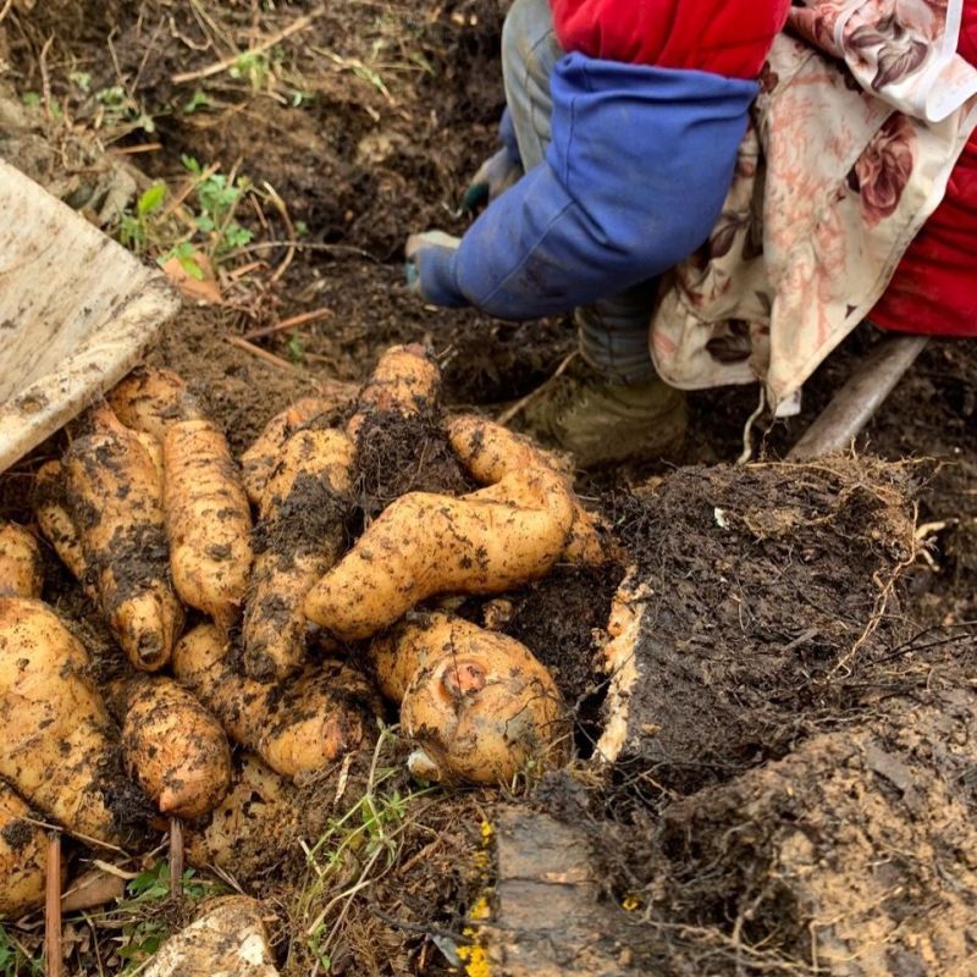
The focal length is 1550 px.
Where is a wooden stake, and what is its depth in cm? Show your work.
Location: (859, 398)
Endpoints: (801, 461), (916, 336)
Apparent span = √((916 - 801)² + (461 - 336)²) = 170 px
Real span ≈ 14.6 cm
Depth = focal length × real span / apparent span = 1550 × 14.6 / 170 = 133.1 cm
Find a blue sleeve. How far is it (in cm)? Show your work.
Location: (601, 192)
Endpoints: (445, 304), (738, 79)
Apparent span = √((738 - 445)² + (304 - 79)²) = 369 px
Real span ≈ 28.8 cm
Depth = focal length × real span / apparent span = 1550 × 28.8 / 369 = 121.0 cm
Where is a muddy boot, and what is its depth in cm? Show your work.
Location: (608, 418)
Endpoints: (524, 412), (685, 424)
Apparent span = √((685 - 524)² + (424 - 412)²) = 161 px
Real span ≈ 15.6 cm
Depth = focal length × real span / apparent span = 1550 × 15.6 / 161 = 150.2 cm
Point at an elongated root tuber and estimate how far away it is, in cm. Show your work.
Location: (447, 548)
Endpoints: (305, 612), (569, 495)
Apparent span = √((569 - 305)² + (612 - 495)²) = 289 px
Real span ≈ 20.4 cm
Depth = focal length × real span / apparent span = 1550 × 20.4 / 289 = 109.4 cm
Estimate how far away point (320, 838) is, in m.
1.024
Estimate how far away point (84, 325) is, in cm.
129.4
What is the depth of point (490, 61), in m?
1.721
